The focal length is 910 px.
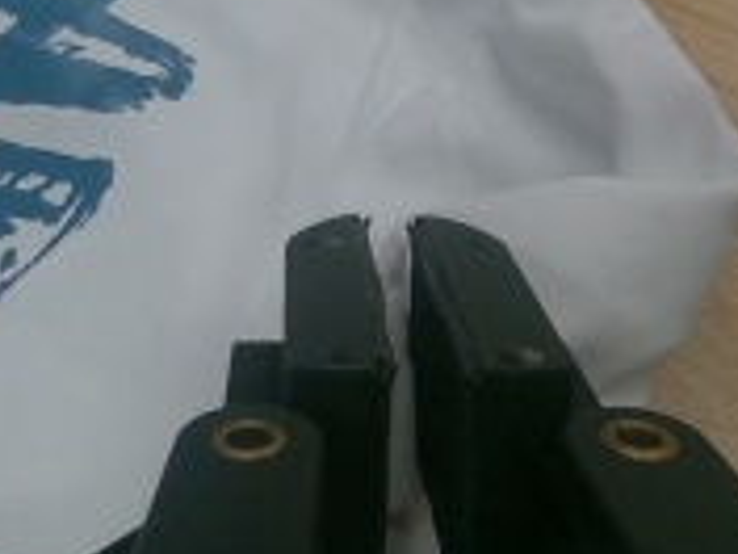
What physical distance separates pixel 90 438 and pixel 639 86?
8.4 centimetres

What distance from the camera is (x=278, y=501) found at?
0.064 m

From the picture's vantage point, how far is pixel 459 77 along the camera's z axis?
13.9cm

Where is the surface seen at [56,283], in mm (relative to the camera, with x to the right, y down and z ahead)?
(-49, 1, 140)

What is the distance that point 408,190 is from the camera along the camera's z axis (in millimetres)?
126

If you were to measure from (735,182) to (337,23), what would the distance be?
71mm

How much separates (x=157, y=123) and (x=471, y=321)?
3.48 inches

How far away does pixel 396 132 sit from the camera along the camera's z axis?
0.434 feet

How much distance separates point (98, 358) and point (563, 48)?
0.078m

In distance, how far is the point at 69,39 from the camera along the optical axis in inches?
6.27

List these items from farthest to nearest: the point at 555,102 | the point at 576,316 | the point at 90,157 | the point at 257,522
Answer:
the point at 90,157 > the point at 555,102 > the point at 576,316 > the point at 257,522

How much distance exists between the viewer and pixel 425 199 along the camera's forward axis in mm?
125

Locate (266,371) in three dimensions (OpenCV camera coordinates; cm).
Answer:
(-1.0, 0.9, 8.4)

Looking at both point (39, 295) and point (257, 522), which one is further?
point (39, 295)

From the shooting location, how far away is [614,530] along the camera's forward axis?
0.205ft

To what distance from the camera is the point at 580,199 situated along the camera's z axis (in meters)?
0.114

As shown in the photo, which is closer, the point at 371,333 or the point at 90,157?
the point at 371,333

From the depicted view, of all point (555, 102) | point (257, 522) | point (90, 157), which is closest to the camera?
point (257, 522)

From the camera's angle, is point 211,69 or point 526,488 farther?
point 211,69

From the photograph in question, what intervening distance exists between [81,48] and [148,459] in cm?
8.5

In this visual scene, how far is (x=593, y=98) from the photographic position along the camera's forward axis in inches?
4.89

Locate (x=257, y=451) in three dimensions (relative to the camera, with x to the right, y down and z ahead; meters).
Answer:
(-0.009, 0.013, 0.070)
